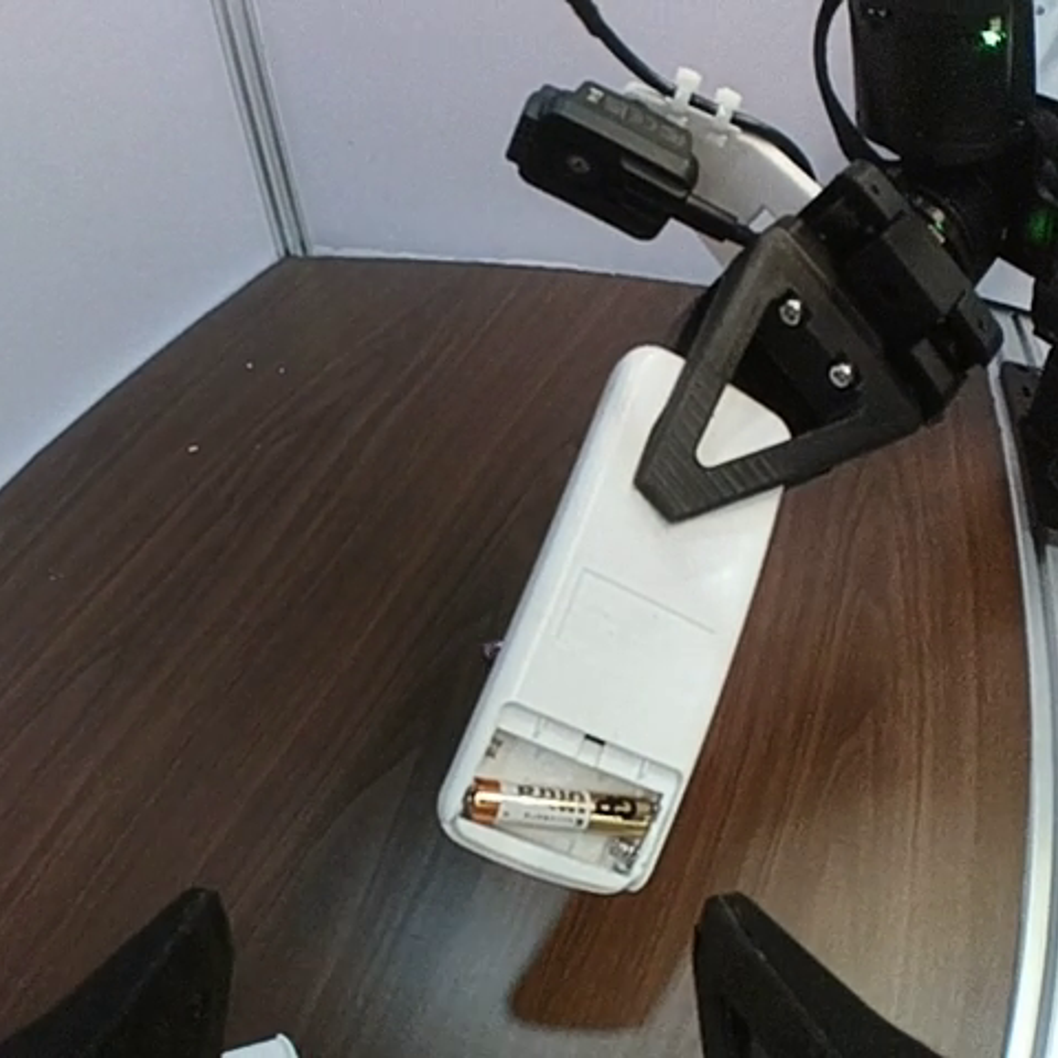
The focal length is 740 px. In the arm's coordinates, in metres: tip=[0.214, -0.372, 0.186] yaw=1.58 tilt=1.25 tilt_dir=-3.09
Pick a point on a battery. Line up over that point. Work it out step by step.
Battery: pixel (497, 803)
Where the gripper would land: below the image
Offset right in the image: about 0.000 m
Offset up in the image: about 0.046 m
Image right, in the arm's axes = (cos(yaw), sin(yaw)) = (cos(1.58), sin(1.58)) = (-0.009, 1.000)
Image up, in the arm's axes = (-sin(yaw), cos(yaw)) = (-1.000, -0.009)
Move = offset right * image right + offset up * image up = 0.000 * (-0.009, 1.000) + 0.046 * (-1.000, -0.009) = (-0.046, 0.000) m
Target = tip + move = (0.214, -0.372) + (-0.046, 0.000) = (0.168, -0.372) m
Length of the move = sqrt((-0.046)^2 + 0.000^2) = 0.046 m
Lined up already (within 0.02 m)? 0.046 >= 0.02, so no
